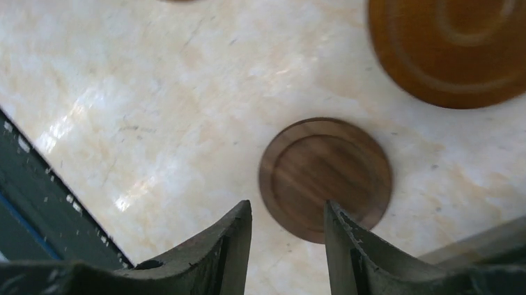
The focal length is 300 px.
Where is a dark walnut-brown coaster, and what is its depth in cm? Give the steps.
Position in the image: (325, 163)
Edges: (262, 196), (387, 159)
Span in the image = √((387 − 262)² + (196 − 159)²) = 130 px
Real span ≈ 8.8 cm
Depth = focal length × real span ÷ span in the image = 300 × 8.8 ÷ 130 = 20.3 cm
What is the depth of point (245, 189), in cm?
22.2
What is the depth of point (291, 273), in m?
0.24
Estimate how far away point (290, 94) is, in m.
0.19
